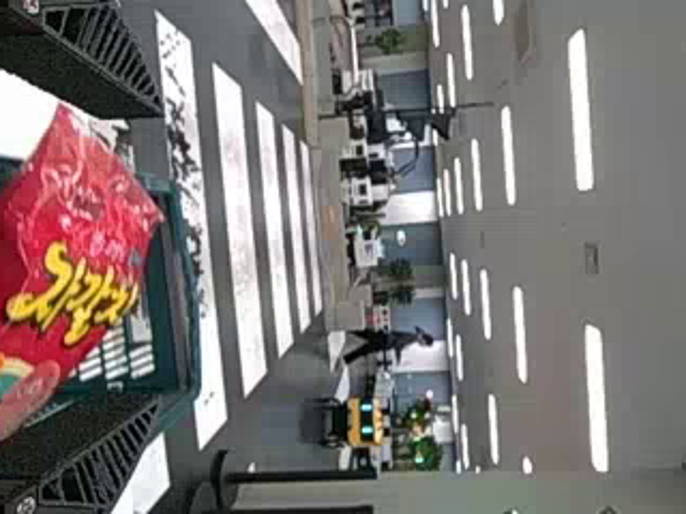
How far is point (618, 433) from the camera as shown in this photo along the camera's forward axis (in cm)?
358.4

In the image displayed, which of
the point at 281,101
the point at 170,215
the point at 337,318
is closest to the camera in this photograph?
the point at 170,215

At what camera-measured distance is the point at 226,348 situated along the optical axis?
112.83 inches

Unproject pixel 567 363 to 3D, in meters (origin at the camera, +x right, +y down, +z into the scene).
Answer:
(2.208, 1.048, 4.585)

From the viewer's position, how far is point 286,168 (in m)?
4.840

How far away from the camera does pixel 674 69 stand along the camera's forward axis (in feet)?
8.514

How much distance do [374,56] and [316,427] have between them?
10.725 metres

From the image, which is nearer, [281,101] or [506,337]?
[281,101]

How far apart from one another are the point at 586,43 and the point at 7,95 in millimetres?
3935

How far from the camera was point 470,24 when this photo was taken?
7.646 meters

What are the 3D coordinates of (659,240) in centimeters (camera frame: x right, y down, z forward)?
(195.2, -10.0, 286.4)

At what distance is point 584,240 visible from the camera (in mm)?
3993

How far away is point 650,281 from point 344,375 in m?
5.736

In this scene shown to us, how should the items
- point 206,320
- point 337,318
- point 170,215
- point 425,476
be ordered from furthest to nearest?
point 337,318
point 425,476
point 206,320
point 170,215

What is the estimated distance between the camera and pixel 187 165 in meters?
2.526

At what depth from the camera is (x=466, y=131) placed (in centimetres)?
892.4

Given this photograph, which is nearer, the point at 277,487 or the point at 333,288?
the point at 277,487

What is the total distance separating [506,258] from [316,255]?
278.2 centimetres

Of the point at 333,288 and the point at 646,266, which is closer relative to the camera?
the point at 646,266

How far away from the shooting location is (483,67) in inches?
281.55

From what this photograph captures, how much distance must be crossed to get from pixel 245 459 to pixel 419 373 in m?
11.457

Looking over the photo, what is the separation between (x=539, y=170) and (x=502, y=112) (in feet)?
5.067

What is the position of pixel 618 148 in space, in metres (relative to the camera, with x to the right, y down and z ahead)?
(1.947, -0.767, 3.277)
